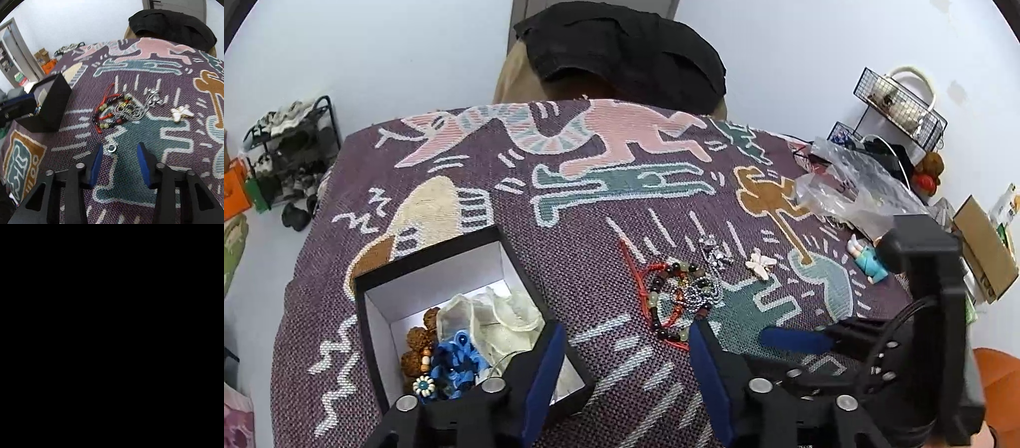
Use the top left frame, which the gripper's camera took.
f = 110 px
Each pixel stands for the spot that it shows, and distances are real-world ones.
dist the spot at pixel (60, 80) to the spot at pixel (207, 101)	309 mm
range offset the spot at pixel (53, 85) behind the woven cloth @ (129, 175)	63 mm
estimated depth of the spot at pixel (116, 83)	227 mm
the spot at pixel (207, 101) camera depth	148 mm
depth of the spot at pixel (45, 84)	231 mm
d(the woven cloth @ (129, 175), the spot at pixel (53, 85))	201 mm
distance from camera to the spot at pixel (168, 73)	211 mm
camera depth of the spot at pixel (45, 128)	176 mm
